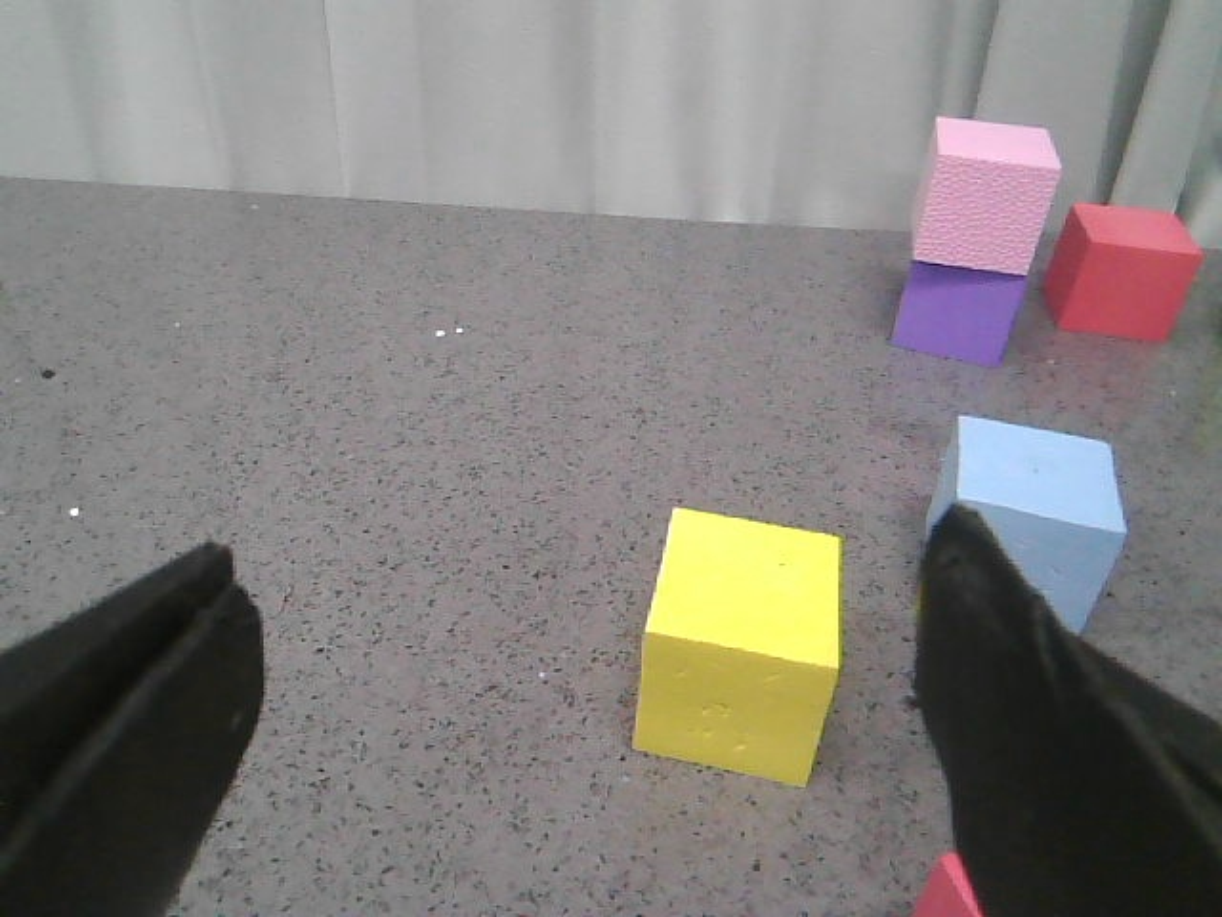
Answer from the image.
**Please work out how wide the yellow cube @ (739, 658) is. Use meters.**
0.059

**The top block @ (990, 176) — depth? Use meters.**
0.480

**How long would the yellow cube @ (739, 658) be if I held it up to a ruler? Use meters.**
0.084

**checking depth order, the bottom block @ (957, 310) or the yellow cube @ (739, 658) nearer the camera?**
yellow cube

